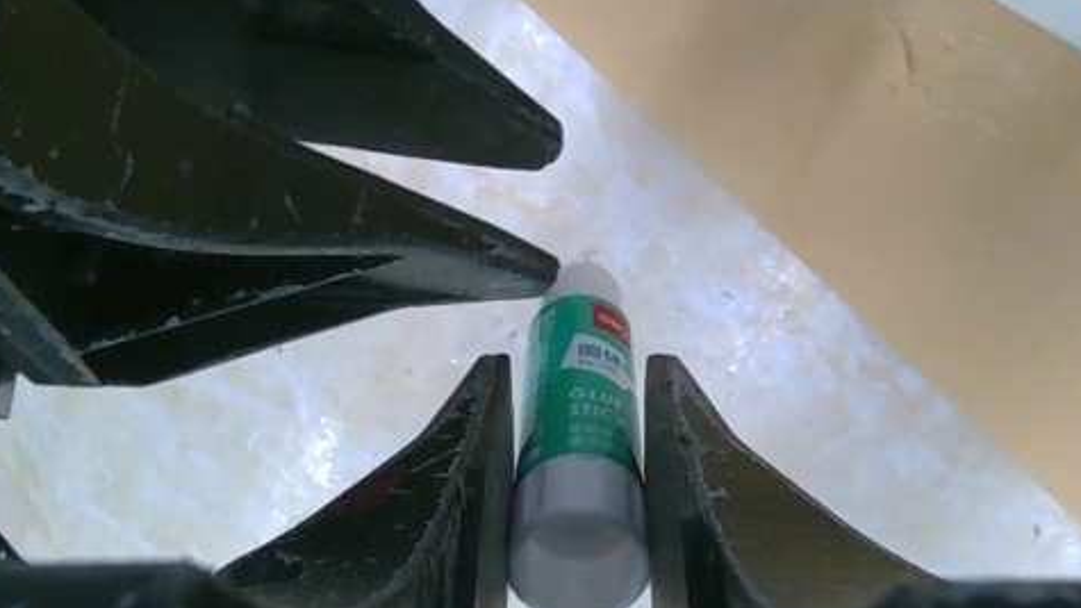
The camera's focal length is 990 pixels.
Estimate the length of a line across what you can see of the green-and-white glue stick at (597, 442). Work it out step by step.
True span ≈ 1.2 cm
Endpoints: (522, 442), (638, 442)
Span in pixels = 638 - 522 = 116 px
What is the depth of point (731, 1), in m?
0.268
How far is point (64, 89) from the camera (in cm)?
9.3
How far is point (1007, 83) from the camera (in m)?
0.240
